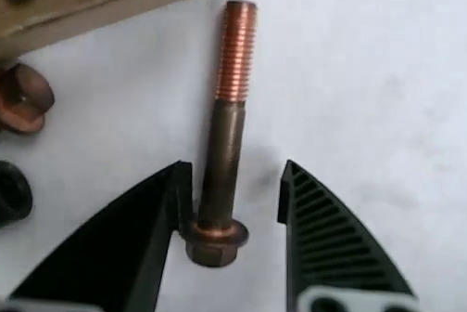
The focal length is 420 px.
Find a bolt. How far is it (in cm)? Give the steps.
Pixel: (228, 117)
Opposite edges: (209, 267), (257, 8)
Span in pixels = sqrt((257 - 209)**2 + (267 - 8)**2) = 263 px
Actual span ~ 8.5 cm
Distance = focal length * actual span / span in pixels = 420 * 8.5 / 263 = 13.6 cm
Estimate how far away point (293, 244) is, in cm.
9.5
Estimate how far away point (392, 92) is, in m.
0.137
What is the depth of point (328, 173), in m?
0.141
